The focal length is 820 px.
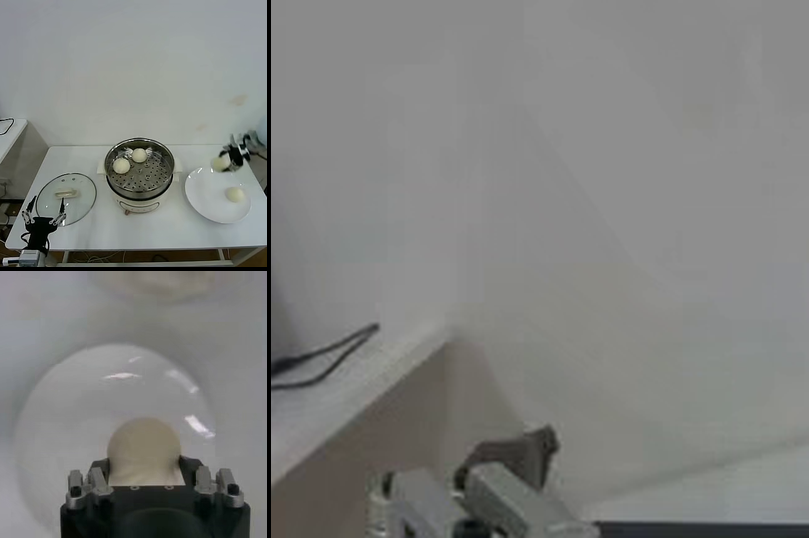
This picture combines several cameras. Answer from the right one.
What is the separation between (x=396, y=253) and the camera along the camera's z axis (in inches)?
31.07

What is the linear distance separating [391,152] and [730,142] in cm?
30.7

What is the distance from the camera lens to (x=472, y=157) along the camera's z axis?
747 mm

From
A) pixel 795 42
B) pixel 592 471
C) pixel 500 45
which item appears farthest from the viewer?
pixel 592 471

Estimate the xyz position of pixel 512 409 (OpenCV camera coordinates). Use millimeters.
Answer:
(-22, 132, 786)

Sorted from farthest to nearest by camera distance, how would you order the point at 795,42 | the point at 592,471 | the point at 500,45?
the point at 592,471 > the point at 500,45 > the point at 795,42

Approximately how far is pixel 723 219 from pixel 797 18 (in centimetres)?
17.9

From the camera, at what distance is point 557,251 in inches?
29.20

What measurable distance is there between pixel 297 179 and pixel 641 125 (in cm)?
32.9

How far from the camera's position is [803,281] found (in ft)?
2.242

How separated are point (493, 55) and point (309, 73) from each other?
0.174 meters

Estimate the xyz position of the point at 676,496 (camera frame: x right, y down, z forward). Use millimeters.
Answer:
(121, 200, 711)

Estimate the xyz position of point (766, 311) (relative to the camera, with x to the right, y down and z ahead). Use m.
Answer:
(0.199, 0.037, 0.698)

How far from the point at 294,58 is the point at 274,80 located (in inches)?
1.14

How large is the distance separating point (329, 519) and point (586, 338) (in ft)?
1.061

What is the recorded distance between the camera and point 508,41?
0.716 m

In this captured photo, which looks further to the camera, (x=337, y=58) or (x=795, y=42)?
(x=337, y=58)

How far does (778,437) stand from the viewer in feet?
2.351

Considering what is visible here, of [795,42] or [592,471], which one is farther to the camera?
[592,471]

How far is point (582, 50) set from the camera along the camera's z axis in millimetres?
698

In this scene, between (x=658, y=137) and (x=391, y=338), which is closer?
(x=658, y=137)

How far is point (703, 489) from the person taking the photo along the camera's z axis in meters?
0.704

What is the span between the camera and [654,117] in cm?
69.2
